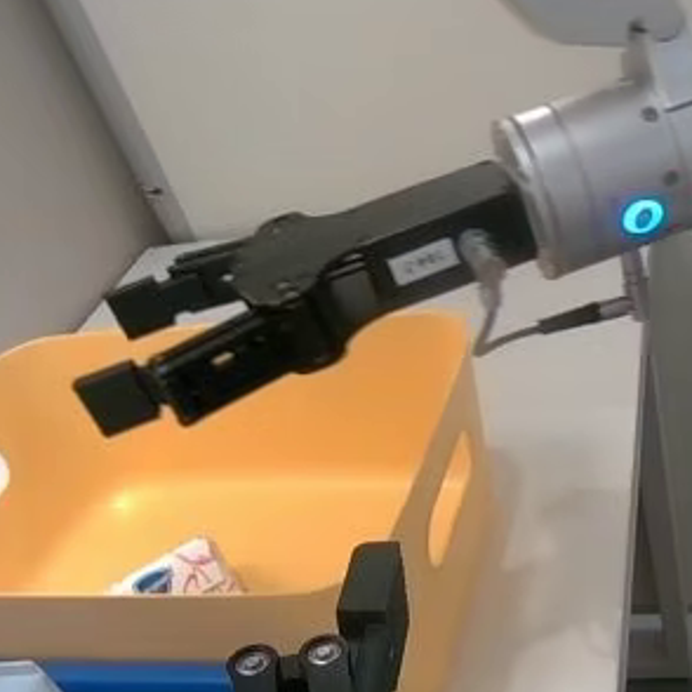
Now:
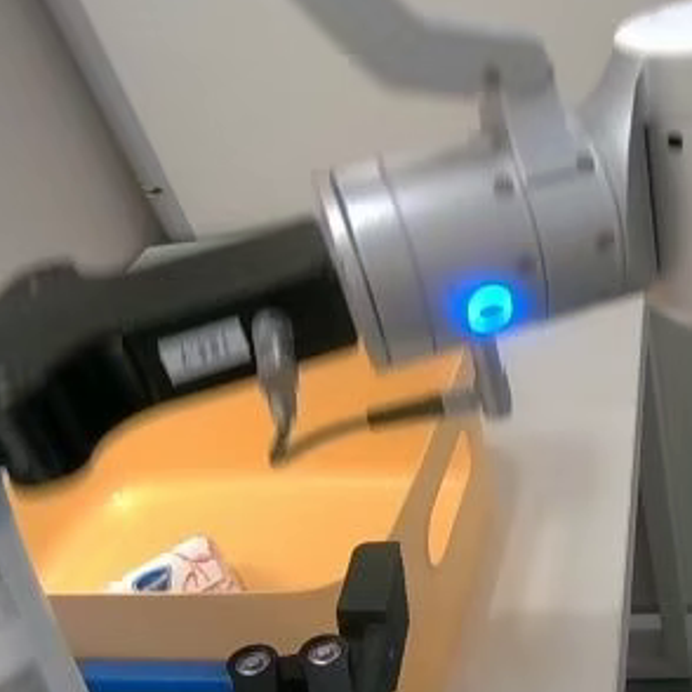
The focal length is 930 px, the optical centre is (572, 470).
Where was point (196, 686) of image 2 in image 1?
[196, 687]
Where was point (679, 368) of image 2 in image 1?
[679, 368]
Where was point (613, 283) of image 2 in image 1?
moved
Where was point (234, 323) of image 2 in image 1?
moved
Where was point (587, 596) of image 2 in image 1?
[587, 597]
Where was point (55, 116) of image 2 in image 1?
[55, 118]
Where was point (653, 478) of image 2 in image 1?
[653, 479]
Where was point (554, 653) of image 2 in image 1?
[554, 654]
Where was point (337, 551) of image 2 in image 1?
[337, 552]
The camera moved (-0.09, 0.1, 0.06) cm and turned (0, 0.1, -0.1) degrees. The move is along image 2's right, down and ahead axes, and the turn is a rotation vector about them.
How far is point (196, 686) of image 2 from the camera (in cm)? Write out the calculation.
Same point in image 1: (196, 687)
Lens distortion: small
With the camera's turn undone = (196, 687) rotated by (0, -0.1, 0.1) degrees = (194, 686)
Disparity in x = 194 - 196 = -2 px, too small to triangulate
Depth ~ 40.7 cm
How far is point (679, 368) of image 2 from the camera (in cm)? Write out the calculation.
Same point in image 1: (679, 368)
Lens distortion: small
With the camera's turn undone = (679, 368) rotated by (0, -0.1, 0.1) degrees = (678, 368)
Disparity in x = 678 - 679 = -1 px, too small to triangulate
Depth ~ 97.1 cm
